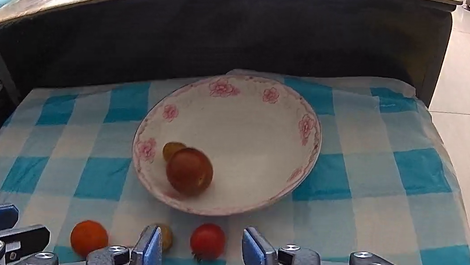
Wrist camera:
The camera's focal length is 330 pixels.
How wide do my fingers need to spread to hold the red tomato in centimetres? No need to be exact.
3cm
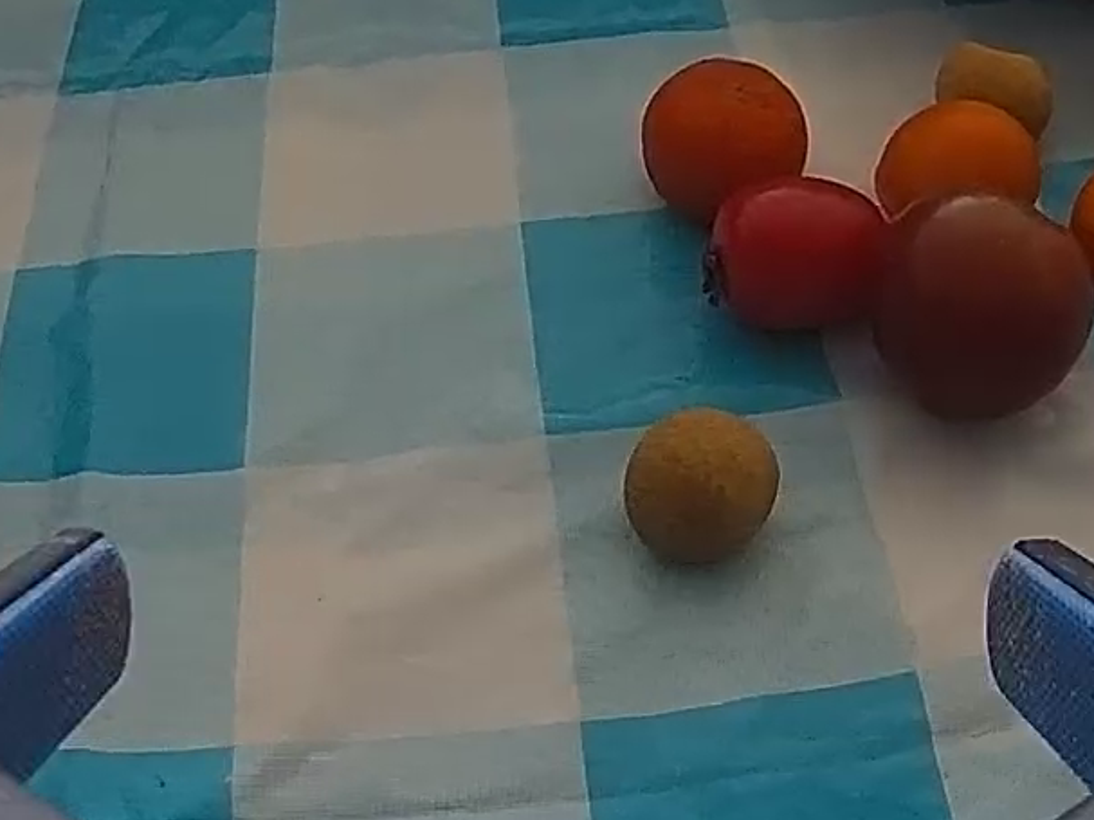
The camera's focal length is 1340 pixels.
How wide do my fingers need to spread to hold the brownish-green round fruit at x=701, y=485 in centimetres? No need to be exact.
3cm
